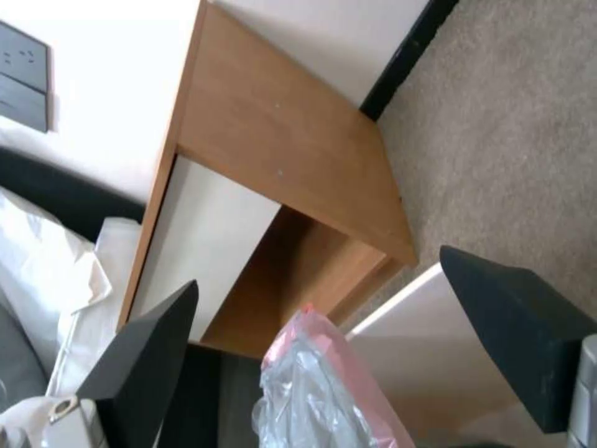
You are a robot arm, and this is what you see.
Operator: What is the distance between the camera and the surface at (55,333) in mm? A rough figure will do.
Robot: It's about 667 mm away.
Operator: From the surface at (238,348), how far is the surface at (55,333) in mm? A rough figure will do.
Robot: Approximately 411 mm.
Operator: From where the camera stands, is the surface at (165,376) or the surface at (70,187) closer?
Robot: The closer one is the surface at (165,376).
